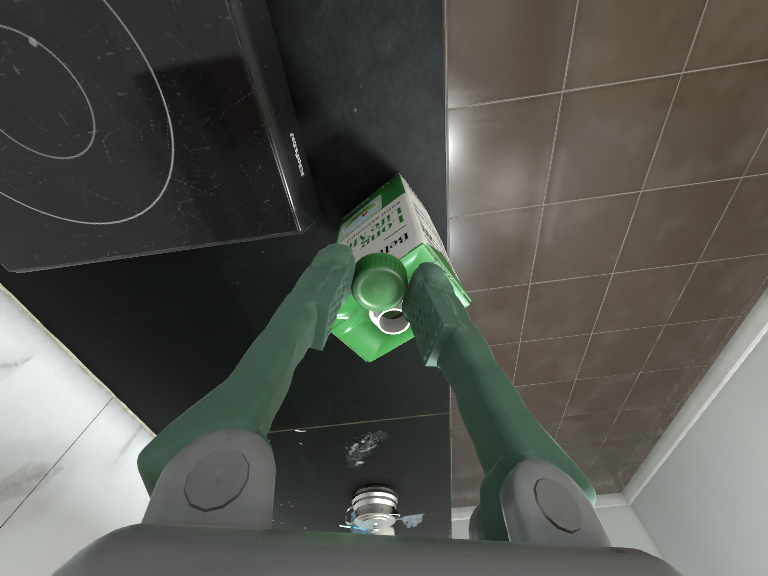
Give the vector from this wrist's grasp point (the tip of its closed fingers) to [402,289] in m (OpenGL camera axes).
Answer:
(0.010, -0.003, 0.004)

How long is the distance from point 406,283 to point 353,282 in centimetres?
2.4

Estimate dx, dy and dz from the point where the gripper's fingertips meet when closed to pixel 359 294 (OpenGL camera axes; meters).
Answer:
(-0.009, -0.006, 0.003)

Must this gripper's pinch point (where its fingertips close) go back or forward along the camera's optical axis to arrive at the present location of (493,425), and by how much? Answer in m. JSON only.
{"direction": "back", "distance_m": 0.058}

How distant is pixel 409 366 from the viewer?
509 millimetres

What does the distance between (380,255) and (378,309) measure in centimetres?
2.5

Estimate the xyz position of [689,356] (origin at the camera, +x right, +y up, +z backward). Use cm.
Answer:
(187.8, -42.1, -179.3)

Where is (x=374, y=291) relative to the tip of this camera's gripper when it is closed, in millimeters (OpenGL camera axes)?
(-2, -4, 4)

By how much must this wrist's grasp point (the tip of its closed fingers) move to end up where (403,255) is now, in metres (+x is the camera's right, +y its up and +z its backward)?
(0.014, 0.017, -0.040)

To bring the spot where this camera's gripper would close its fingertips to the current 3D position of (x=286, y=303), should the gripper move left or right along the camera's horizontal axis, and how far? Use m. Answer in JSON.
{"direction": "left", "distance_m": 0.029}

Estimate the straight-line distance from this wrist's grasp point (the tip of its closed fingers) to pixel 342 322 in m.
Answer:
0.075

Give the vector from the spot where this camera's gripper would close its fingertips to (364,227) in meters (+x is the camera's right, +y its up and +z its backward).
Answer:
(-0.015, 0.052, -0.127)

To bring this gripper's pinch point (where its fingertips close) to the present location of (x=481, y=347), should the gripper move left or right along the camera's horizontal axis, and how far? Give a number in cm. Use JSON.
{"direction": "right", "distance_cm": 3.5}

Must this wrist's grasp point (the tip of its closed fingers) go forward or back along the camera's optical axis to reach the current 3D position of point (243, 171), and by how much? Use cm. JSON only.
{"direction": "forward", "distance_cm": 12.9}

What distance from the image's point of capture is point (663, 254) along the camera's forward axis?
4.563 ft

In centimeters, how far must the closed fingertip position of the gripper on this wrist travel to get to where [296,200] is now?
19.3

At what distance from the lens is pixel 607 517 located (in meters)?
2.720

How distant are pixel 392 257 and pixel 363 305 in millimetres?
26

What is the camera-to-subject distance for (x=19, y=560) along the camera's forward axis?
1.245ft

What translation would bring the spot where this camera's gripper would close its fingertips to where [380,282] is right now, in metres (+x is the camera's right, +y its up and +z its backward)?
(0.001, 0.000, 0.006)
